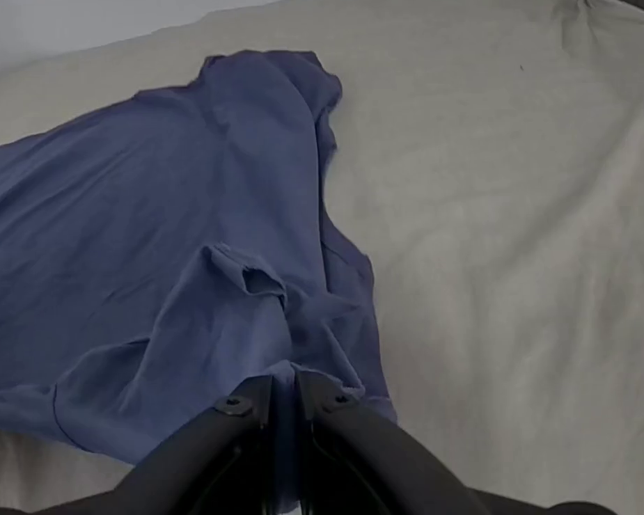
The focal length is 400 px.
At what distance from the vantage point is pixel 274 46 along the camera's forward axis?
0.59 meters

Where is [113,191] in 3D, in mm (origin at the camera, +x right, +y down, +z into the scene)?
(-205, -61, 351)

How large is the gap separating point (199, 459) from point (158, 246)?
25.7 cm

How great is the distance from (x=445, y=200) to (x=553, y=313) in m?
0.12

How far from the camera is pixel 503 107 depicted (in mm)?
389

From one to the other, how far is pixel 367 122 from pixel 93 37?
3.566ft

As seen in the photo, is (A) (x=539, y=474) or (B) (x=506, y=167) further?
(B) (x=506, y=167)

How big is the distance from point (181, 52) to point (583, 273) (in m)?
0.74

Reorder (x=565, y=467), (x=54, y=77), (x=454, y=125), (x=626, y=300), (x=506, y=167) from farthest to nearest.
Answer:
(x=54, y=77)
(x=454, y=125)
(x=506, y=167)
(x=626, y=300)
(x=565, y=467)

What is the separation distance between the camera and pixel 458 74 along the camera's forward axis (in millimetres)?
448

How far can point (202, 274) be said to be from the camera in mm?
229

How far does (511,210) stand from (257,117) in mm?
256

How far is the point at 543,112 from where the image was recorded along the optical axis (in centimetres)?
37.5

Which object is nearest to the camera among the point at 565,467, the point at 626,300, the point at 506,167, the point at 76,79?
the point at 565,467

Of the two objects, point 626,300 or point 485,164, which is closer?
point 626,300

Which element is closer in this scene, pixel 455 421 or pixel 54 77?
pixel 455 421

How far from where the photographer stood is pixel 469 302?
0.813 feet

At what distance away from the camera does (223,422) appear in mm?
84

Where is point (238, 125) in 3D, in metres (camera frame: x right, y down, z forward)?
(-0.084, -0.132, 0.377)

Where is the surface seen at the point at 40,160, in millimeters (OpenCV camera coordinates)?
(-345, -111, 394)

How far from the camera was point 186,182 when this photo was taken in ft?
1.14

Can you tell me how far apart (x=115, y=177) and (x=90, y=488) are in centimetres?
29.8

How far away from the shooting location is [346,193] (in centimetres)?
32.8
